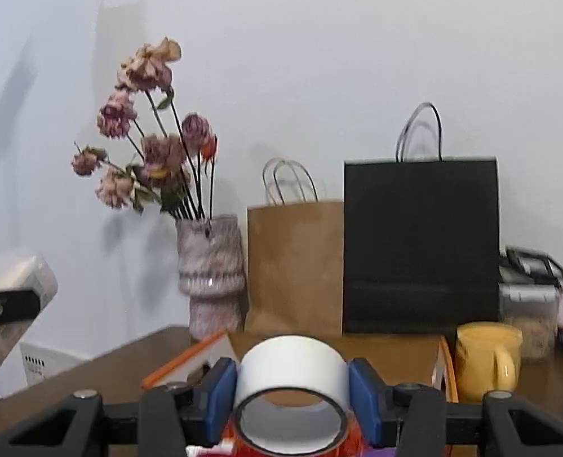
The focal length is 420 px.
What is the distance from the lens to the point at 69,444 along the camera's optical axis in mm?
63

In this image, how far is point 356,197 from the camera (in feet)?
2.215

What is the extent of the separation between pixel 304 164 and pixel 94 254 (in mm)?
634

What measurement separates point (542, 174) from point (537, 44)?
0.821ft

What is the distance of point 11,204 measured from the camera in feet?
4.032

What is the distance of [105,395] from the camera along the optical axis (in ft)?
1.777

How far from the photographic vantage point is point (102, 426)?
81 millimetres

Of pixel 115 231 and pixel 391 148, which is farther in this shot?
pixel 115 231

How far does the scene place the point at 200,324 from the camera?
806 millimetres

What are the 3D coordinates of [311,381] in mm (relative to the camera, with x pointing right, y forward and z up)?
(9, 119, -46)

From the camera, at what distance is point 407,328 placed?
641 millimetres

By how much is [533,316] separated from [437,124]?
1.230 feet

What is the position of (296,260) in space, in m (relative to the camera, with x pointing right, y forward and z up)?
(0.028, 0.762, -0.058)

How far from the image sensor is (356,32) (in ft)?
2.482

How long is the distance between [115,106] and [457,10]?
2.132ft

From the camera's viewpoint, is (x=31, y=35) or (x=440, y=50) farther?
(x=31, y=35)

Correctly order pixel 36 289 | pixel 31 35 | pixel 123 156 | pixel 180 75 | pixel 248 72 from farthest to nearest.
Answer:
pixel 31 35 > pixel 123 156 > pixel 180 75 > pixel 248 72 > pixel 36 289
